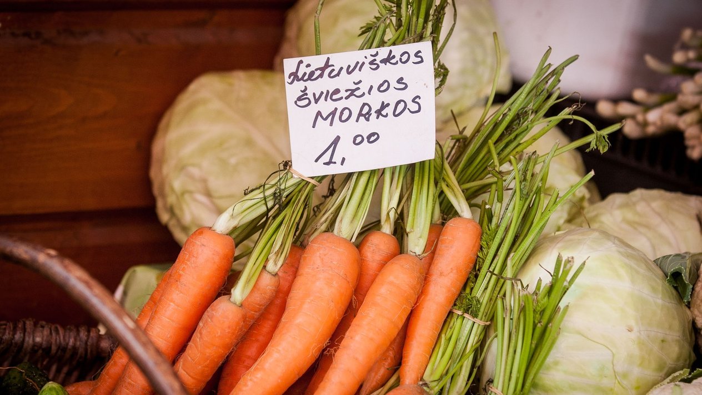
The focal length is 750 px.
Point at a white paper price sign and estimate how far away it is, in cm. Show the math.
Pixel: (361, 108)
Edge pixels: (289, 126), (432, 91)
Apparent size = sqrt((432 - 289)^2 + (126 - 91)^2) = 147 px
Real size: about 12.1 cm
Depth = focal length * real size / apparent size = 750 * 12.1 / 147 = 61.7 cm
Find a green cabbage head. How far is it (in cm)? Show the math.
Pixel: (609, 318)
Edge pixels: (569, 230), (645, 392)
Apparent size = sqrt((645 - 569)^2 + (392 - 230)^2) = 179 px
Real size: about 14.0 cm
Depth = focal length * real size / apparent size = 750 * 14.0 / 179 = 58.7 cm
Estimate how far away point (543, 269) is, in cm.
61.3
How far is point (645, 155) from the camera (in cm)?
88.4
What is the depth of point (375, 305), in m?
0.61
